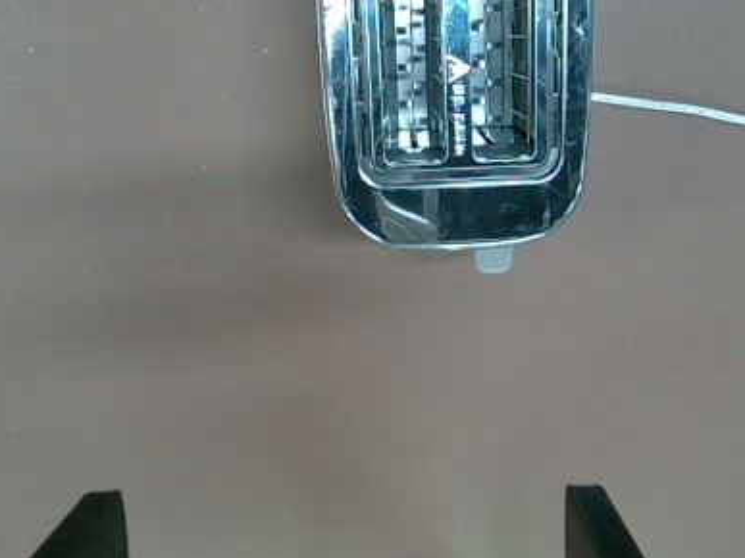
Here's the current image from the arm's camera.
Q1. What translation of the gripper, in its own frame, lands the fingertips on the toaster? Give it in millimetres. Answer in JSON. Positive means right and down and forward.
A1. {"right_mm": 47, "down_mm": -148, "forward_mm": 266}

